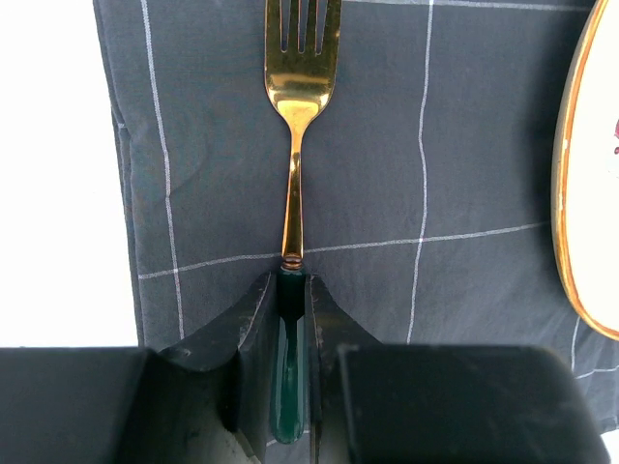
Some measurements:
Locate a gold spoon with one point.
Not found
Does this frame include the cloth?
Yep
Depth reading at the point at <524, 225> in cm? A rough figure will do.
About 17 centimeters
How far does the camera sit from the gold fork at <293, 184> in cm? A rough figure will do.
About 13 centimeters
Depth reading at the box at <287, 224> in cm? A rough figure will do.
Not in view
